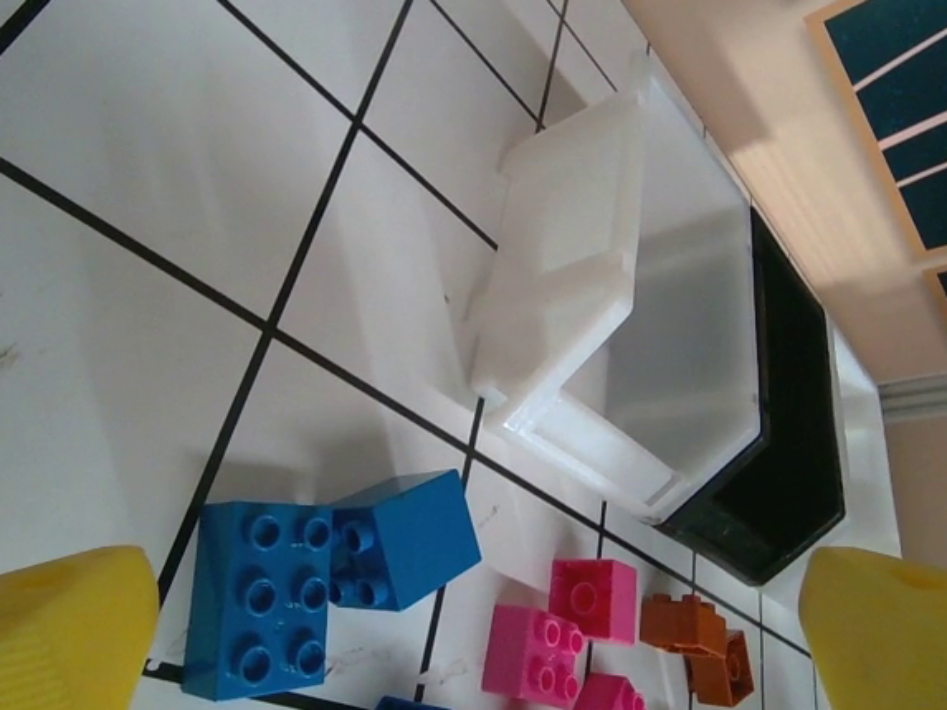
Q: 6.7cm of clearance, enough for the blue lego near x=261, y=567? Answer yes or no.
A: yes
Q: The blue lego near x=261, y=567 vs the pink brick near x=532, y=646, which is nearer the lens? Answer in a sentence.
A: The nearer to the camera, of the blue lego near x=261, y=567 and the pink brick near x=532, y=646, is the blue lego.
